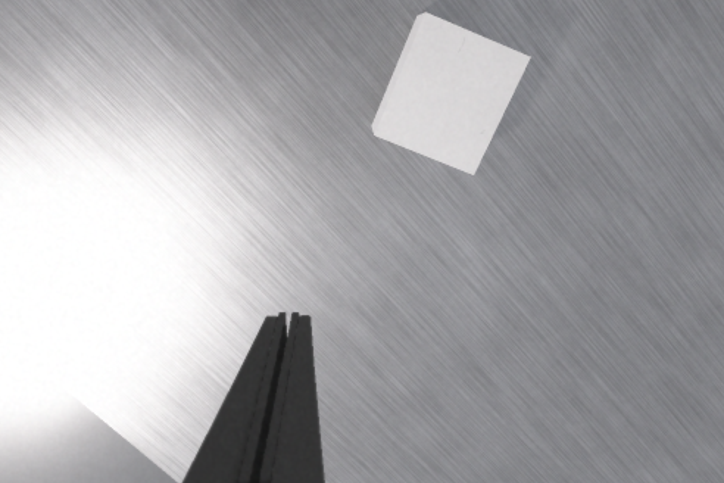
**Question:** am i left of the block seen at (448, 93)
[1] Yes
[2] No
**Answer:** 1

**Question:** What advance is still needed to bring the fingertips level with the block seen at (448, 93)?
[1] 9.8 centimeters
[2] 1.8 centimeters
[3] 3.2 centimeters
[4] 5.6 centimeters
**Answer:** 1

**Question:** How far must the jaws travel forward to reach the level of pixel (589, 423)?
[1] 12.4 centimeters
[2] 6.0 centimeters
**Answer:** 1

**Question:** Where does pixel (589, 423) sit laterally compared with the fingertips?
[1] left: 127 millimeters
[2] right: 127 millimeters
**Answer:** 2

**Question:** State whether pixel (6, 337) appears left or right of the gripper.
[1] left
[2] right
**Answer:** 1

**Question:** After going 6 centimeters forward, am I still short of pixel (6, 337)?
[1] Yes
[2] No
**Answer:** 1

